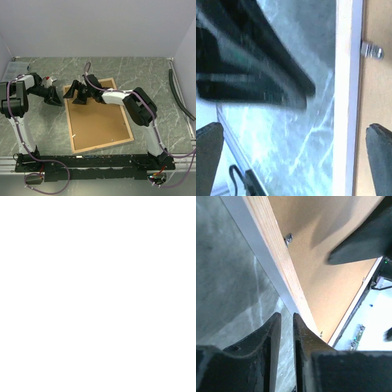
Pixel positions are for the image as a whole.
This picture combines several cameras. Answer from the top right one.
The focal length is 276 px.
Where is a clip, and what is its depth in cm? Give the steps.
Position in the image: (373, 51)
Endpoints: (361, 48), (384, 52)
Span in the image = √((384 − 361)² + (52 − 48)²) = 23 px
Actual span ≈ 1.3 cm
Depth = focal length × actual span ÷ span in the image = 276 × 1.3 ÷ 23 = 15.6 cm
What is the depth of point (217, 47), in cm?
18.5
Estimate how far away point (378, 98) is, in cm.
16.5
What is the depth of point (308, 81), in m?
0.199
